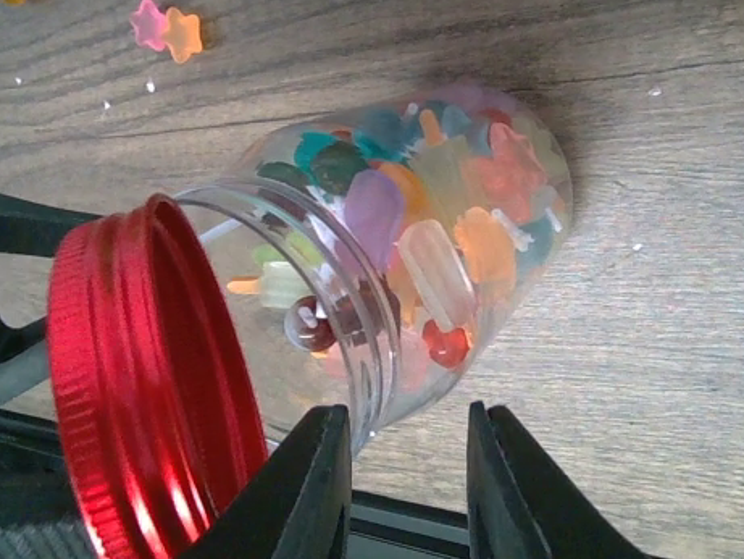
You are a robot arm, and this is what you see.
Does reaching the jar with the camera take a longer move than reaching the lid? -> yes
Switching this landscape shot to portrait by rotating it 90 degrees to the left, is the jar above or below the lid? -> above
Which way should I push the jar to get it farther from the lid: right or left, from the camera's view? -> right
